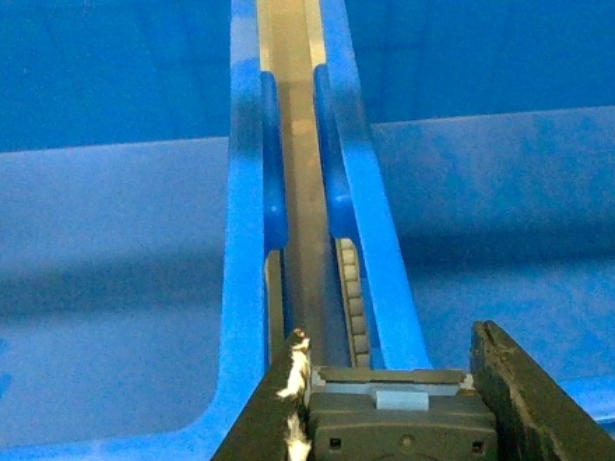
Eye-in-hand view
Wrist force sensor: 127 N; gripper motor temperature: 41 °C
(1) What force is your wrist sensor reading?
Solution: My wrist force sensor reads 127 N.
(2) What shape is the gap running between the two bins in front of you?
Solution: Long and narrow
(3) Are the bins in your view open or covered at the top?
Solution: They are open at the top.
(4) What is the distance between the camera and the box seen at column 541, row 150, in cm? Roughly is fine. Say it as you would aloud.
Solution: forty-seven centimetres
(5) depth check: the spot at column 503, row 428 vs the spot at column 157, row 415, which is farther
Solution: the spot at column 157, row 415
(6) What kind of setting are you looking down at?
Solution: Two plastic bins side by side
